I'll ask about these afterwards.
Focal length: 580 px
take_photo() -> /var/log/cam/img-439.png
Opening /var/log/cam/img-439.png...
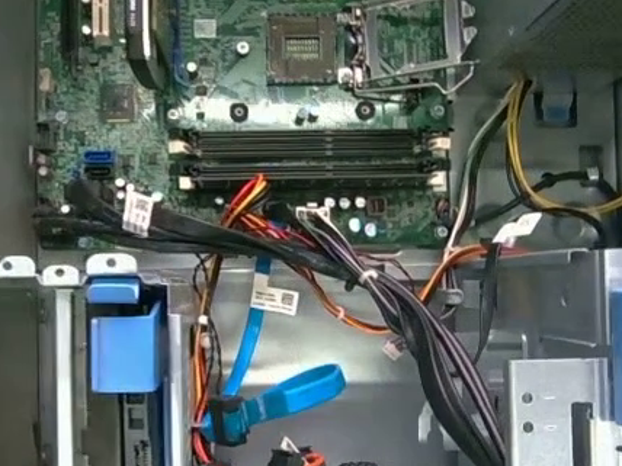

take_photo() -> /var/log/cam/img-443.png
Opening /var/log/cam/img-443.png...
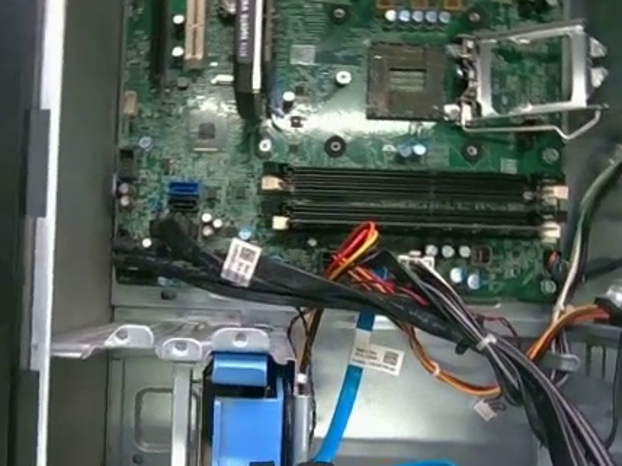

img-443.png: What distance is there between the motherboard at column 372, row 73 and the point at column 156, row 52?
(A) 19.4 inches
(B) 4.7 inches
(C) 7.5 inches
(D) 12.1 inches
B
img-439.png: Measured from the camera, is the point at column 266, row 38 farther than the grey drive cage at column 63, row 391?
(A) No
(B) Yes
B
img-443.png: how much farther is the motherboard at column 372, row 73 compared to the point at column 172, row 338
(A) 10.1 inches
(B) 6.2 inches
B
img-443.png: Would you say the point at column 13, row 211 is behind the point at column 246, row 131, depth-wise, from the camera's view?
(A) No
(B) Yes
A
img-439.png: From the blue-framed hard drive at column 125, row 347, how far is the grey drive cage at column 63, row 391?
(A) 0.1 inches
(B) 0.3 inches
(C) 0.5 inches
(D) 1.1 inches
D
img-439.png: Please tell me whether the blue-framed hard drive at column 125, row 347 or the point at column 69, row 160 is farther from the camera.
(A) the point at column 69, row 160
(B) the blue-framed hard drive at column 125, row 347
A
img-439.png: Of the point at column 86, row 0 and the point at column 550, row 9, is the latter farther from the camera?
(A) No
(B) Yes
A
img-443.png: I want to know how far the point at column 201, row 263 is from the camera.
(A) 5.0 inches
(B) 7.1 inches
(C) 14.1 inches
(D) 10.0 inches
D
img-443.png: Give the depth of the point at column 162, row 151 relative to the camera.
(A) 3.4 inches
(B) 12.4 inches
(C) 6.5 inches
B
